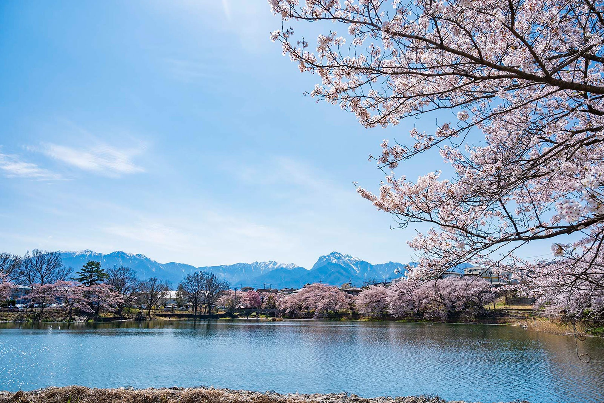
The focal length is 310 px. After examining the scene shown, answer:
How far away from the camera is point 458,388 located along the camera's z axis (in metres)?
10.0

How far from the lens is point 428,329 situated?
28.1 metres

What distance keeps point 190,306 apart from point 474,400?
2468 inches

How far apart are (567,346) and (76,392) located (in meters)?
21.5

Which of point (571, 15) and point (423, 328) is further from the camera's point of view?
point (423, 328)

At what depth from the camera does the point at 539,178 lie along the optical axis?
19.6ft

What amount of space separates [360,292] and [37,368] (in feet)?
149

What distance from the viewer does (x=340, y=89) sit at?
4359 mm

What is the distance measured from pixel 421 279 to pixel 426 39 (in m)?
3.75

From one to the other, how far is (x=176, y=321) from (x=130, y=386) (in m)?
37.8

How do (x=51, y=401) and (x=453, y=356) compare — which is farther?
(x=453, y=356)

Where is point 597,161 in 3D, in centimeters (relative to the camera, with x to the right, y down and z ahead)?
(482, -65, 513)

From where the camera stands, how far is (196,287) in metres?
54.7

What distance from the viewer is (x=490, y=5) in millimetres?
3705

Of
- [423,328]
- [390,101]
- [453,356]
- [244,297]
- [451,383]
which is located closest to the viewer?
[390,101]

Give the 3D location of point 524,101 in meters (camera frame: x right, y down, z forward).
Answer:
(3.55, -1.61, 5.03)

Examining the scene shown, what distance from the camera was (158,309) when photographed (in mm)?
58438

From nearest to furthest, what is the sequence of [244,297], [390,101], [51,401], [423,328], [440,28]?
1. [440,28]
2. [390,101]
3. [51,401]
4. [423,328]
5. [244,297]

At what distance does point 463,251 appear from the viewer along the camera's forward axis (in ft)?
15.8

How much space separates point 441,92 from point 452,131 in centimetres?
140

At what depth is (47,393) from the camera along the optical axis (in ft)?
22.5

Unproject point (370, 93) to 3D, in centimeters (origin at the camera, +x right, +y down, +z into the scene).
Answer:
(103, -162, 472)

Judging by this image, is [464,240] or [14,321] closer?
[464,240]
